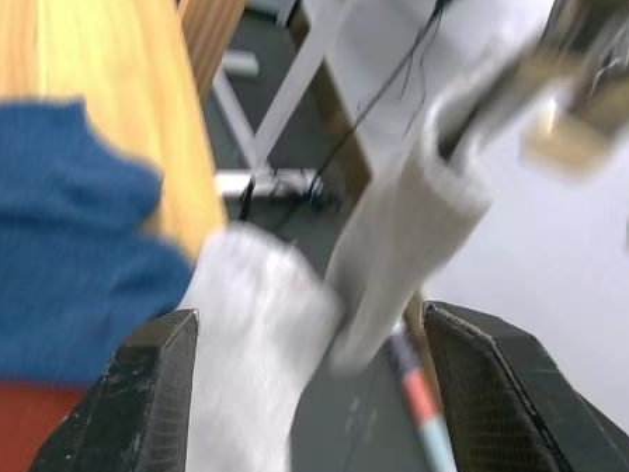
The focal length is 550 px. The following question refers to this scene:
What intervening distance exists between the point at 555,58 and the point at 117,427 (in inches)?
5.31

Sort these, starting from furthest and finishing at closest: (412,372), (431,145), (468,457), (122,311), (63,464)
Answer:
1. (412,372)
2. (122,311)
3. (431,145)
4. (468,457)
5. (63,464)

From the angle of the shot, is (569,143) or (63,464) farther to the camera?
(569,143)

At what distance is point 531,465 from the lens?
0.07m

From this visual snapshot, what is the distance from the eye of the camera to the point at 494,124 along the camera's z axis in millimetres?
171

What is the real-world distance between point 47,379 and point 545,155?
0.632 feet

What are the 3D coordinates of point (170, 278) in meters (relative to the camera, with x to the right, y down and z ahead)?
(-0.071, 0.021, 0.266)

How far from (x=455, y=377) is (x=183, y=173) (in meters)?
0.27

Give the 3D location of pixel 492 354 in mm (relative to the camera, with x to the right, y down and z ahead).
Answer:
(25, 17, 78)

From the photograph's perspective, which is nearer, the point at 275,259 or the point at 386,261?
the point at 386,261

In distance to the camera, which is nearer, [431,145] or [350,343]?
[431,145]

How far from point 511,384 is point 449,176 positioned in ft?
0.35

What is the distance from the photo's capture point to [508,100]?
0.16 m

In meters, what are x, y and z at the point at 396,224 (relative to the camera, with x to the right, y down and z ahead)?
(0.027, -0.004, 0.188)

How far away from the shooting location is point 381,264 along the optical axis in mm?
208

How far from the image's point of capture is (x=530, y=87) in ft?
0.51

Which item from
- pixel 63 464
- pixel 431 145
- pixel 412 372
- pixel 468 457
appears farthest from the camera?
pixel 412 372

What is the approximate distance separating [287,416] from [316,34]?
95.6cm

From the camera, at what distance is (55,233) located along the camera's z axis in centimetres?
25.6

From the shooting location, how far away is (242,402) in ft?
0.78

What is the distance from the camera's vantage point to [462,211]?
0.550 ft

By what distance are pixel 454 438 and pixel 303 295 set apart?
20.0 centimetres

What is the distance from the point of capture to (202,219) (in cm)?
31.3
